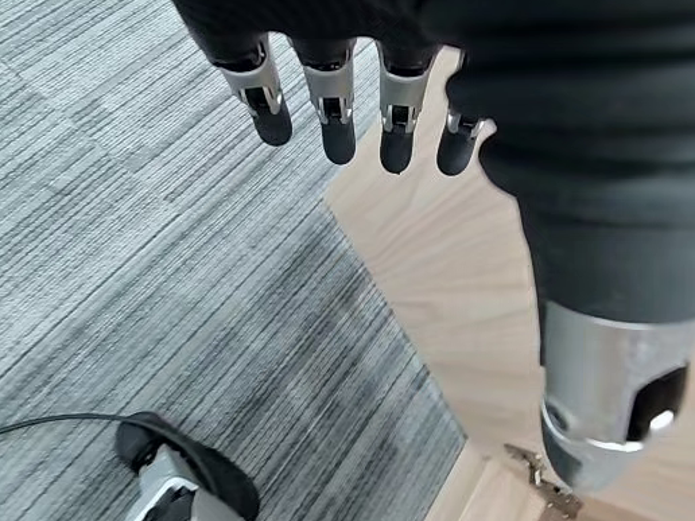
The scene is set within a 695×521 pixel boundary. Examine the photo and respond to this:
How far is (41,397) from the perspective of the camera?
0.451 meters

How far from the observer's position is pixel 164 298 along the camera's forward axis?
0.505 metres

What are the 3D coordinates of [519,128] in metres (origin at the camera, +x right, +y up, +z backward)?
(0.023, 0.017, -0.055)

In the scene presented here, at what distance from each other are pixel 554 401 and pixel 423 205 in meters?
0.261

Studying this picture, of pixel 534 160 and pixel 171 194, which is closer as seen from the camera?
pixel 534 160

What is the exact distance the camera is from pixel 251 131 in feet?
1.903

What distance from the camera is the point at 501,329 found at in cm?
32.4

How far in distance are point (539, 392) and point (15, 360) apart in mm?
515

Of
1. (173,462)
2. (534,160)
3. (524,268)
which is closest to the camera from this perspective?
(534,160)

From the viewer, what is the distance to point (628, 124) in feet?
0.146

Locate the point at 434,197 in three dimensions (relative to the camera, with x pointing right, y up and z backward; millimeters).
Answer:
(64, 47, -306)

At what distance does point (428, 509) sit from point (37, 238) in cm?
56.5

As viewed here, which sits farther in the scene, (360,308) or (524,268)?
(360,308)

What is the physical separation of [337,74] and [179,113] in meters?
0.482

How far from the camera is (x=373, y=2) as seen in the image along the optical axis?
0.211ft

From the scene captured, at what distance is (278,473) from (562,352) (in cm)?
50.1

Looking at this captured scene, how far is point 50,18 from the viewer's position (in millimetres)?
545

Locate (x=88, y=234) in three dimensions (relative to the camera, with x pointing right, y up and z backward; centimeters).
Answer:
(-29.8, 2.9, -50.2)

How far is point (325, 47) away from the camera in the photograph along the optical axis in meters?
0.126

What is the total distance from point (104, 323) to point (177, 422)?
0.137 metres

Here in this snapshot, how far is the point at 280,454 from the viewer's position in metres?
0.500

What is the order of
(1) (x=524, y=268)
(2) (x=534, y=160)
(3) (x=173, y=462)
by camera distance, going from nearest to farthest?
(2) (x=534, y=160) < (1) (x=524, y=268) < (3) (x=173, y=462)
